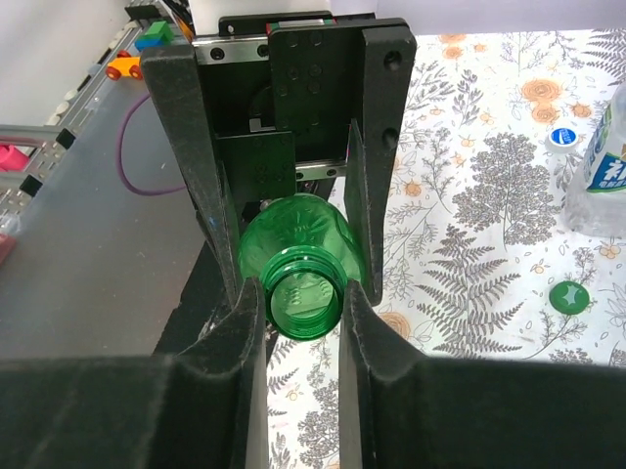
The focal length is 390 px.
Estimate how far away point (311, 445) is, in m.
0.356
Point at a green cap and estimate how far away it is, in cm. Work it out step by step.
Position in the image: (568, 295)
Opposite edges: (557, 310), (581, 285)
Span in pixels = √((581 − 557)² + (310 − 285)²) = 35 px
Physical span ≈ 3.2 cm
Distance from the camera = focal length × physical span / span in pixels = 390 × 3.2 / 35 = 35.7 cm
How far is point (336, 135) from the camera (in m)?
0.201
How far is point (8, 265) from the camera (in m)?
0.591
